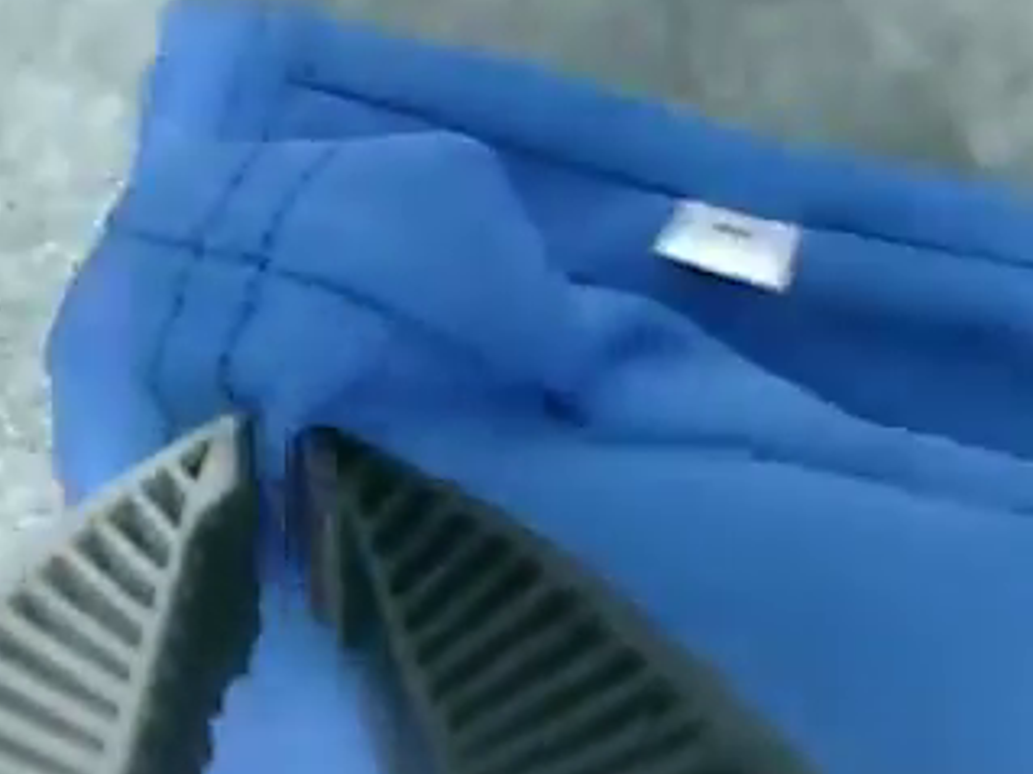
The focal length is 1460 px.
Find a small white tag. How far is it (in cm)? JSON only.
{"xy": [730, 244], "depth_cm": 16.5}
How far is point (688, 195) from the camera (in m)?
0.166
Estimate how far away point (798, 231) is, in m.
0.165
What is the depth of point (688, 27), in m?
0.185
